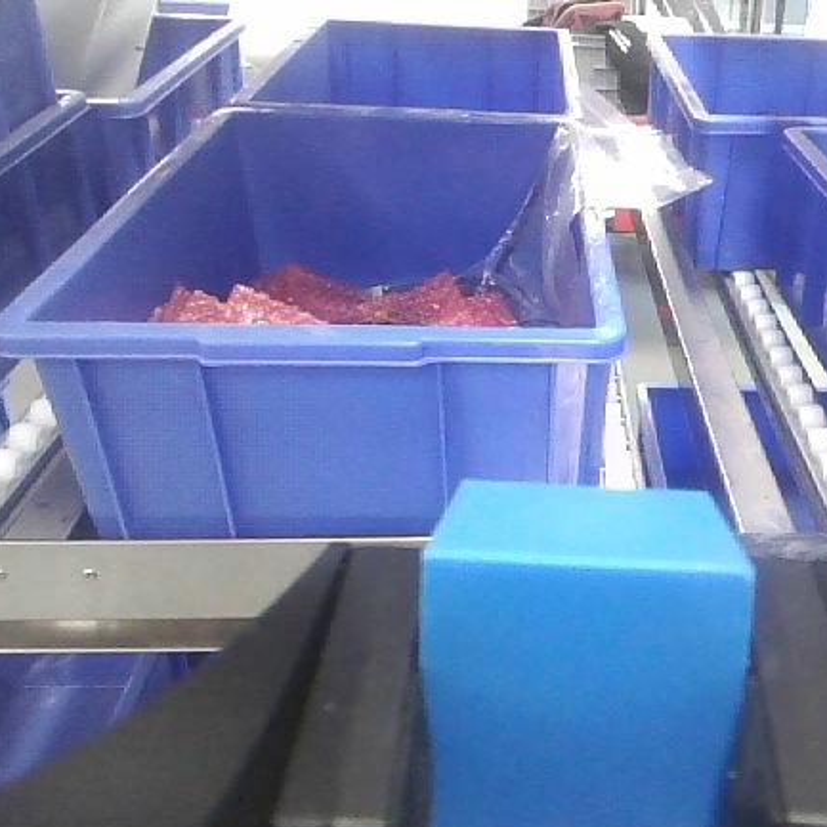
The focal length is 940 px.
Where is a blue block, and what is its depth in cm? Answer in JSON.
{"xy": [589, 612], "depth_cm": 9.6}
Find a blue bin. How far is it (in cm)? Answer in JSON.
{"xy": [220, 430], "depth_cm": 55.9}
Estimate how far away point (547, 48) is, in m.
1.32
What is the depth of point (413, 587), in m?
0.11
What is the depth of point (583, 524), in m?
0.10
